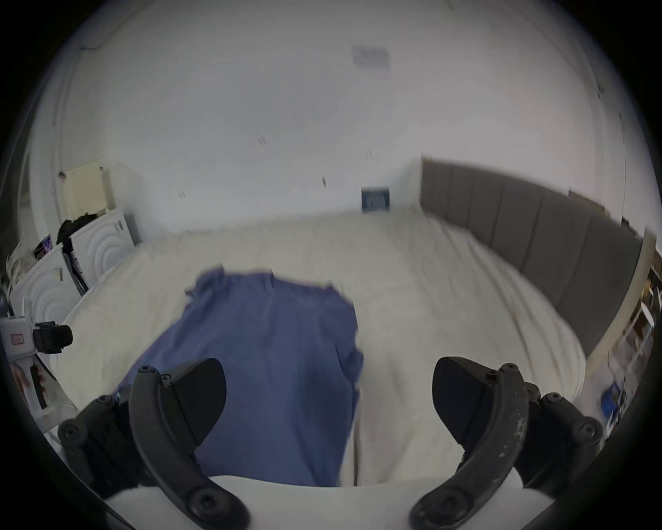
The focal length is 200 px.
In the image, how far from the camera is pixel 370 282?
0.503 meters

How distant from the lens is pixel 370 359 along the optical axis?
0.320 meters

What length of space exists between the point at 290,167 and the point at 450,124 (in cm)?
108.5

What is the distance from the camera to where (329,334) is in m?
0.350

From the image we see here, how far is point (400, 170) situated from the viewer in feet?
3.495

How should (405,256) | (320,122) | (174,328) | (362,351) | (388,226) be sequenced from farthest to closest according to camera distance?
(320,122) > (388,226) > (405,256) > (174,328) > (362,351)

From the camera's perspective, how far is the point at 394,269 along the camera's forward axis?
1.780 ft

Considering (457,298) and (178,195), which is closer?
(457,298)

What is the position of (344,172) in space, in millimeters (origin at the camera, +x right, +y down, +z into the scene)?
(79, -548, 1067)

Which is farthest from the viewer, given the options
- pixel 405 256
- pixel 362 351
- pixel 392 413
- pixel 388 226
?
pixel 388 226

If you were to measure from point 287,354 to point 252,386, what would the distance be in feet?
0.283

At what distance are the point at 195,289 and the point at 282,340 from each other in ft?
1.120

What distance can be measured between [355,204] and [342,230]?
418 mm

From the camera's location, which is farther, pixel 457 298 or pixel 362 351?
pixel 457 298

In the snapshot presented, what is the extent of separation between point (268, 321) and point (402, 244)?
20.13 inches

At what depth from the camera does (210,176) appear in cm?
99.9

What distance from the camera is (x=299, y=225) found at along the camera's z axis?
0.938 m

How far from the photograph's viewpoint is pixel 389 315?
0.402 meters

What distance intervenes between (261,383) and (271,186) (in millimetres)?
1071

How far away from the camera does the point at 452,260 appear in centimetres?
54.3

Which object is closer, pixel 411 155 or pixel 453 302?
pixel 453 302

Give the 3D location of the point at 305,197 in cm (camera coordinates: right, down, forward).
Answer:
(-15.5, -40.9, 112.6)

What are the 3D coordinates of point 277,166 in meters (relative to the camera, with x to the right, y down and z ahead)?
(-0.311, -0.579, 1.021)
